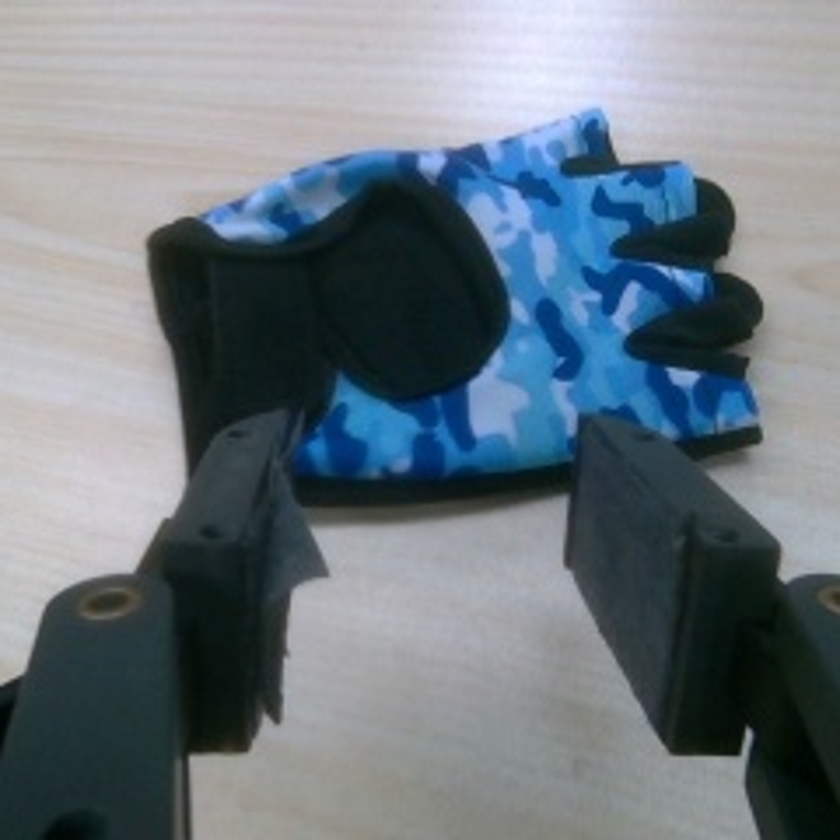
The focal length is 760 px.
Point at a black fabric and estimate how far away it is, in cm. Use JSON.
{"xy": [372, 299], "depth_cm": 16.4}
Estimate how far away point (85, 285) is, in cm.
19.3
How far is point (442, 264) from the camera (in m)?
0.164
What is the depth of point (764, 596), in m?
0.070
